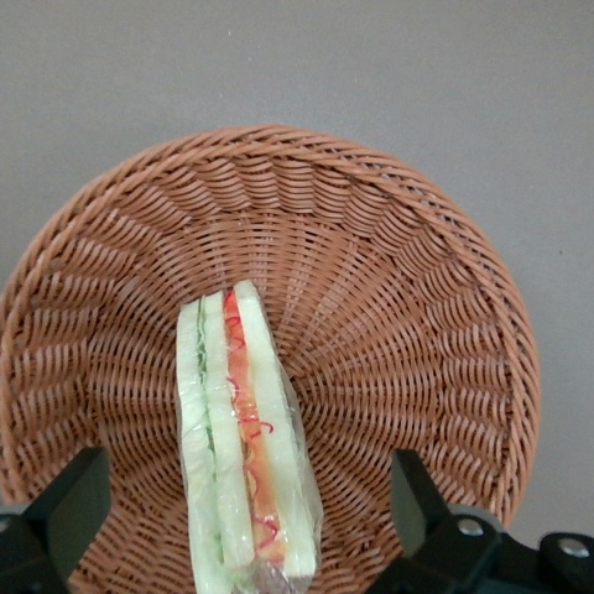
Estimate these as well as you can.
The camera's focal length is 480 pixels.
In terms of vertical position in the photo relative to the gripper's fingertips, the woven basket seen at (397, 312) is further up.
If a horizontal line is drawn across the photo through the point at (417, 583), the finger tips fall above it.
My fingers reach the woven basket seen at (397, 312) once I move 0.078 metres right, 0.026 metres up and 0.130 metres forward.
